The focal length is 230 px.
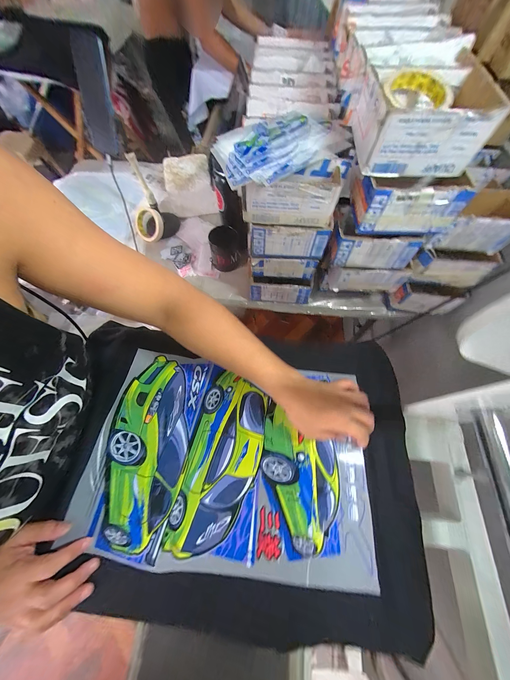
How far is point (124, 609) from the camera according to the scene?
291mm

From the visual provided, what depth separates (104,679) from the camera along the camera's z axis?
858 millimetres

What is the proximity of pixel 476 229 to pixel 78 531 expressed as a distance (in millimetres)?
837

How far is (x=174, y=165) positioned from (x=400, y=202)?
678 mm

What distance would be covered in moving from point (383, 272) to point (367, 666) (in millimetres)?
1191

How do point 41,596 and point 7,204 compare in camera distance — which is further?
point 41,596

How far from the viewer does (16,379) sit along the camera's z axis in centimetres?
21.2

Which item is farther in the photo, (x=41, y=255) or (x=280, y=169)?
(x=280, y=169)

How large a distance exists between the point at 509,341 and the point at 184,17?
1.836m

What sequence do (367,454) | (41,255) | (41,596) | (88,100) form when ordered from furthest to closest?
(88,100)
(367,454)
(41,596)
(41,255)

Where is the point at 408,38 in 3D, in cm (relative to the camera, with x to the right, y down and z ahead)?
(22.8, -44.6, 33.4)

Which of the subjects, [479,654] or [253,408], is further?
[479,654]

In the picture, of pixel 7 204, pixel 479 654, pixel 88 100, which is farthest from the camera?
pixel 479 654

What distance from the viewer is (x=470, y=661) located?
0.562 m

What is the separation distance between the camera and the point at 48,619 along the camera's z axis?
0.864 feet

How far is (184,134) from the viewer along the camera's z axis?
4.480 feet

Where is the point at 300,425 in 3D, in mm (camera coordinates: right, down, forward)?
(67, 125, 330)

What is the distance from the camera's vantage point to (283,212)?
15.08 inches

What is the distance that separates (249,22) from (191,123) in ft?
1.631

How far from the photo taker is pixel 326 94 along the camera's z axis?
46.9 centimetres

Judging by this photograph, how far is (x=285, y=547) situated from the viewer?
1.016 ft

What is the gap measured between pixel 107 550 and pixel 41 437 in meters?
0.184

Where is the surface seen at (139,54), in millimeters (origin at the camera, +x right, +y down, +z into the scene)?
(-910, -2239, 1771)
